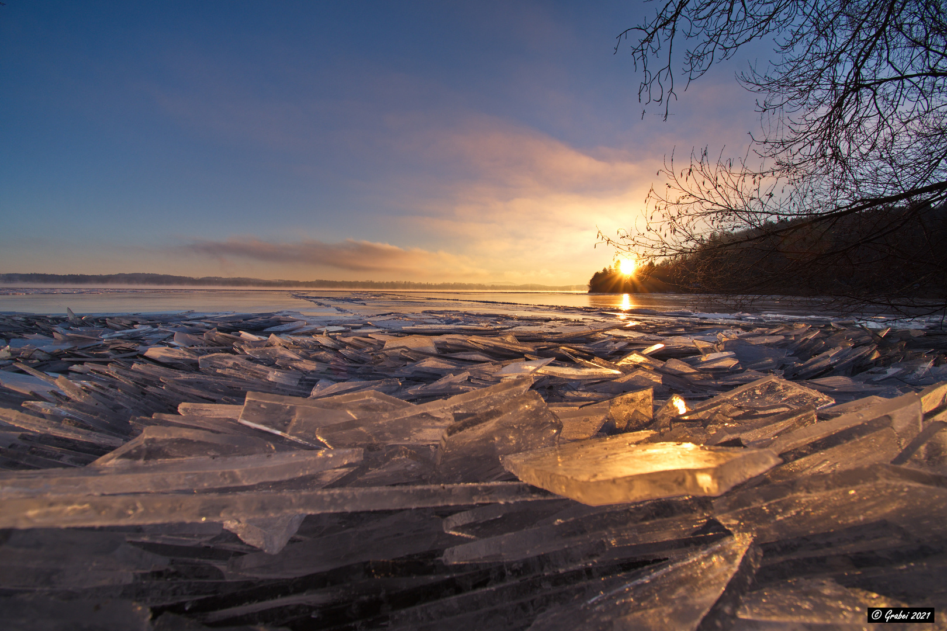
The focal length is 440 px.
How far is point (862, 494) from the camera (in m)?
0.53
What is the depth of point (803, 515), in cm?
53.2
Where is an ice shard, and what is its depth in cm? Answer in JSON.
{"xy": [638, 468], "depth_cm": 46.8}
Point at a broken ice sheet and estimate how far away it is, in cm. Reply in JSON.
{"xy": [594, 531], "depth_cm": 54.5}
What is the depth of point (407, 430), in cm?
75.3
